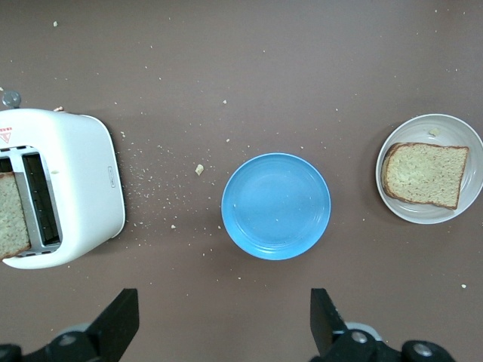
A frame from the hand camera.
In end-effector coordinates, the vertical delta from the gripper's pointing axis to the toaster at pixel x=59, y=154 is 8 centimetres up.
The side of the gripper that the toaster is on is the left.
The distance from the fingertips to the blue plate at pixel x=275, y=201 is 39 centimetres.
